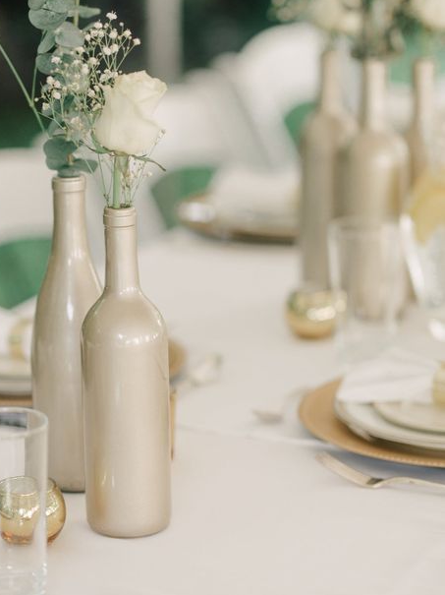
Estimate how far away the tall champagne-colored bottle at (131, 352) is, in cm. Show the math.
Edges: (121, 209), (129, 538)
Physical span ≈ 28.2 cm
Span in pixels = √((129 - 121)² + (538 - 209)²) = 329 px
Focal length ≈ 2230 px
Distance = focal length · physical span / span in pixels = 2230 · 28.2 / 329 = 191.1 cm
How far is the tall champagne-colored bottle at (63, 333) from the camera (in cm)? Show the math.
Edges: (79, 176), (51, 479)
Physical span ≈ 27.6 cm
Span in pixels = √((79 - 51)² + (479 - 176)²) = 304 px
Distance = focal length · physical span / span in pixels = 2230 · 27.6 / 304 = 202.5 cm
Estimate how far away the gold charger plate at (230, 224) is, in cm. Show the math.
Edges: (177, 208), (296, 238)
Physical span ≈ 17.1 cm
Span in pixels = √((296 - 177)² + (238 - 208)²) = 123 px
Distance = focal length · physical span / span in pixels = 2230 · 17.1 / 123 = 310.0 cm
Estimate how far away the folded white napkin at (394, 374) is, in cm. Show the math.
Edges: (342, 379), (434, 375)
Physical span ≈ 9.1 cm
Span in pixels = √((434 - 342)² + (379 - 375)²) = 92 px
Distance = focal length · physical span / span in pixels = 2230 · 9.1 / 92 = 220.6 cm
